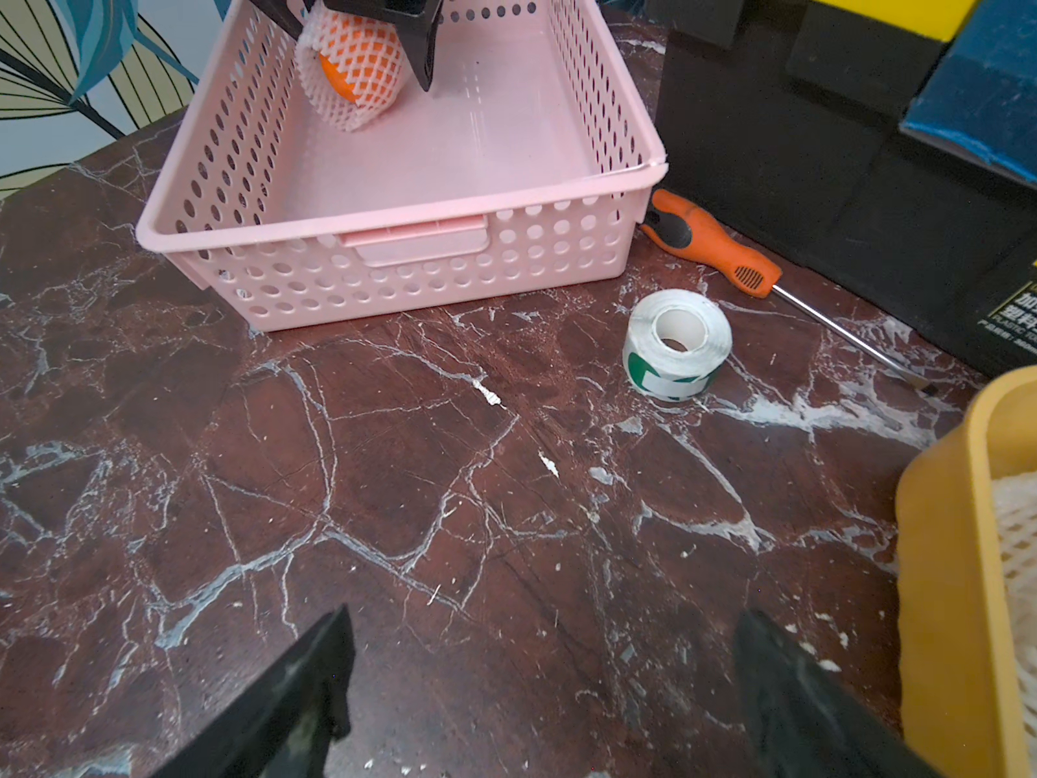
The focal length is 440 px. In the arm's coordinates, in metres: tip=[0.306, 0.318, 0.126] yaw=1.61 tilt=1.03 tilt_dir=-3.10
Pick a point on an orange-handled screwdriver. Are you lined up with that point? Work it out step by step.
Orange-handled screwdriver: at (710, 241)
Spot straight below the gripper: (542, 658)
Offset right in the picture ≈ 0.103 m
Offset up in the picture ≈ 0.207 m
Picture right, in the arm's axes = (cos(yaw), sin(yaw)) = (cos(1.61), sin(1.61)) = (-0.039, 0.999)
Picture up, in the arm's axes = (-sin(yaw), cos(yaw)) = (-0.999, -0.039)
Move = offset right × picture right + offset up × picture up = 0.103 × (-0.039, 0.999) + 0.207 × (-0.999, -0.039) = (-0.211, 0.095) m
Goal = tip + move = (0.306, 0.318) + (-0.211, 0.095) = (0.095, 0.413) m
Length of the move = √((-0.211)² + 0.095²) = 0.231 m
Lined up (within 0.02 m)? 0.231 ≥ 0.02, so no
